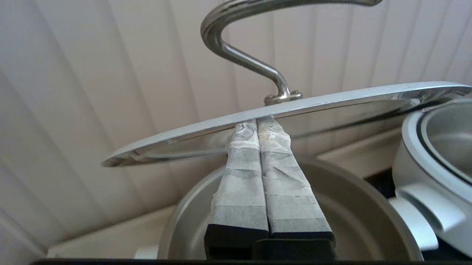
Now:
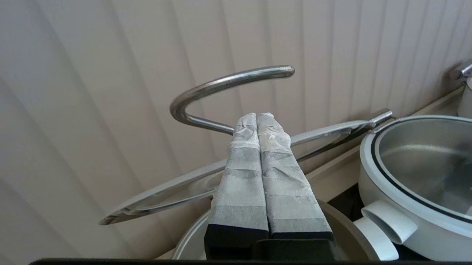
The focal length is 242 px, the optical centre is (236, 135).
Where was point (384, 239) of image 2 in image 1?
[424, 224]
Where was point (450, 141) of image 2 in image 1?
out of view
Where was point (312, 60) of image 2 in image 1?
[365, 14]
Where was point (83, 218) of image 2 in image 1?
[93, 151]
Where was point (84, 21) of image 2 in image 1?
out of view
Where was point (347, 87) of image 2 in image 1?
[398, 56]
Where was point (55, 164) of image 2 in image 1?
[70, 84]
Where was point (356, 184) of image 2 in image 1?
[390, 168]
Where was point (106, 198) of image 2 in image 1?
[118, 134]
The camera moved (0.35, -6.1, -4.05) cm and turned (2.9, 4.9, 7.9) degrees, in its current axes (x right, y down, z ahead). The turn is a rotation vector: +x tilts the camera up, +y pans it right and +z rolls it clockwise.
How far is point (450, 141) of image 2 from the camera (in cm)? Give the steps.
Match in image 1: out of view, so can't triangulate
Estimated depth ≈ 52.4 cm
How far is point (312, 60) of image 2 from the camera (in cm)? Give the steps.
Match in image 1: (365, 14)
Lens distortion: small
Corrected for the turn = (365, 14) rotated by (-2.9, -4.9, -7.9) degrees = (321, 19)
Disparity in y = 19 - 60 = -41 px
Pixels from centre = 19 - 135 = -116 px
Depth = (focal length * move down - pixels from centre * move ahead) / disparity = (242 * (-6.1) - (-116) * (-4.05)) / (-41) = (-1476.2 - 469.8) / (-41) = -1946 / (-41) = 47.5 cm
